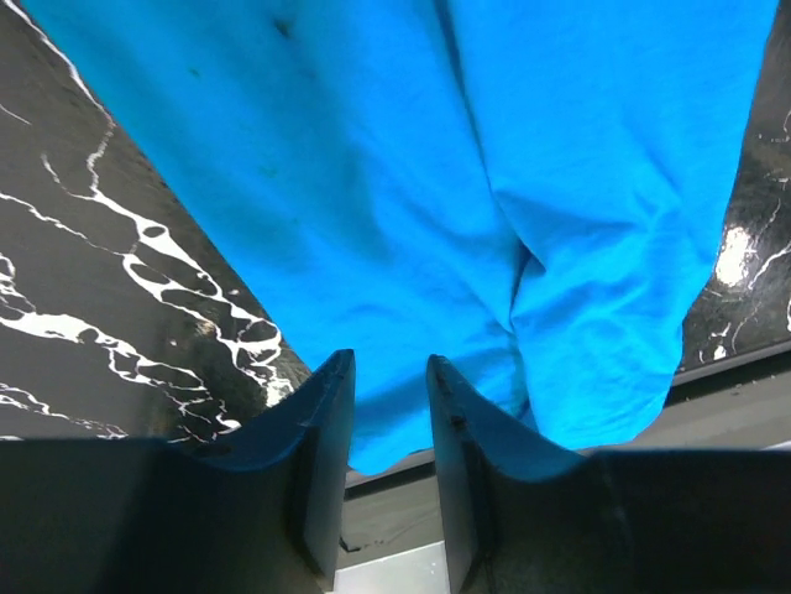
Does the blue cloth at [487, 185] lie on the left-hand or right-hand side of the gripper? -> right
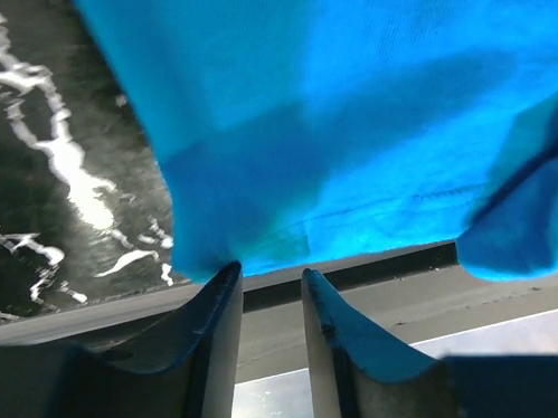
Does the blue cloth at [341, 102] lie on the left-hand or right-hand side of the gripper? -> right
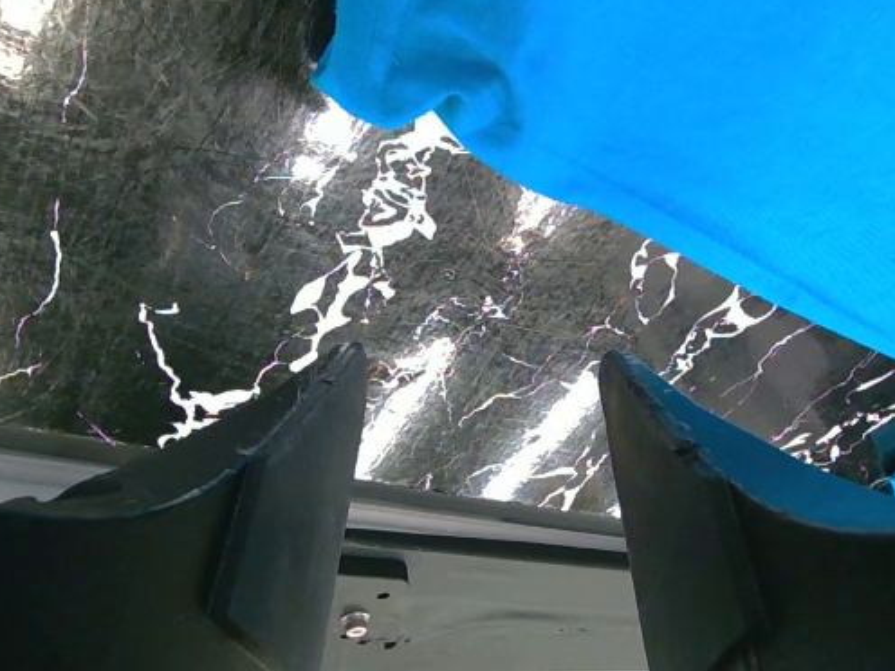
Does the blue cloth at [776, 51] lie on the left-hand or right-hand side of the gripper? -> right
